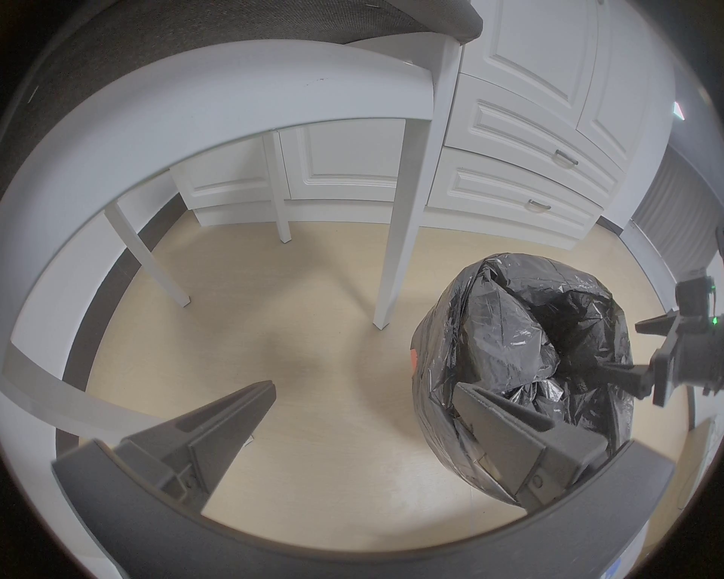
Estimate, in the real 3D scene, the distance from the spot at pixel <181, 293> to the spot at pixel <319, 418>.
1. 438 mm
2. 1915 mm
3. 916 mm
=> 1
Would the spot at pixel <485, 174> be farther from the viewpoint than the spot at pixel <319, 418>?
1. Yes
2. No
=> 1
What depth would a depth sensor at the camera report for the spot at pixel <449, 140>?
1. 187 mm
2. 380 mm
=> 2
